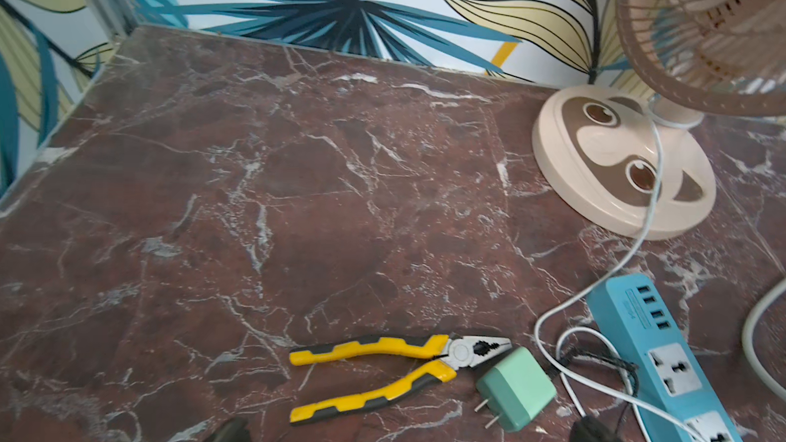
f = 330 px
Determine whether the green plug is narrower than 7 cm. Yes.
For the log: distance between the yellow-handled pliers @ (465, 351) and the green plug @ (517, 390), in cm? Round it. About 5 cm.
